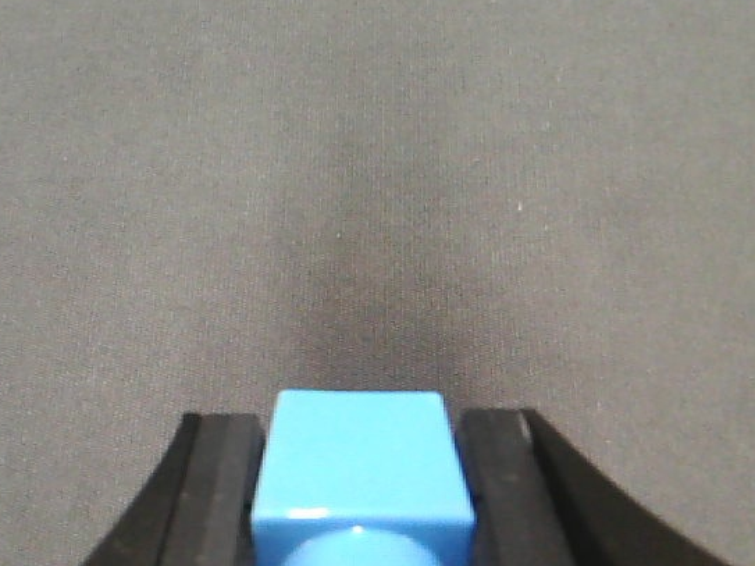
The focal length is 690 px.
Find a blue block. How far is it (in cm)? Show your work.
Position in the image: (364, 518)
Opposite edges: (252, 511), (472, 511)
Size in pixels = 472 − 252 = 220 px
True size ≈ 2.7 cm
Distance from the camera = focal length × true size ÷ size in pixels = 690 × 2.7 ÷ 220 = 8.5 cm
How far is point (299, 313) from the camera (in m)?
0.312
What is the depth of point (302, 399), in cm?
10.5
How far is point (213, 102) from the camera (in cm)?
35.3
